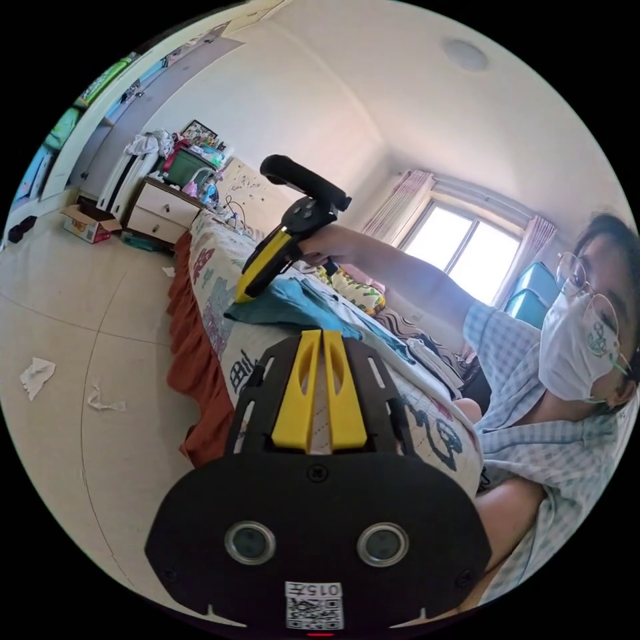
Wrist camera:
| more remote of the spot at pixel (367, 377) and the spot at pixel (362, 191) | spot at pixel (362, 191) |
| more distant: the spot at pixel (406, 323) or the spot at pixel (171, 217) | spot at pixel (406, 323) |
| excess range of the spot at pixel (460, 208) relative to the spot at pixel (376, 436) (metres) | 1.89 |
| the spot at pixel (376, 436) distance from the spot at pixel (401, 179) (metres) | 3.32 |
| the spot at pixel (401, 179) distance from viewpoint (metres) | 2.18 |
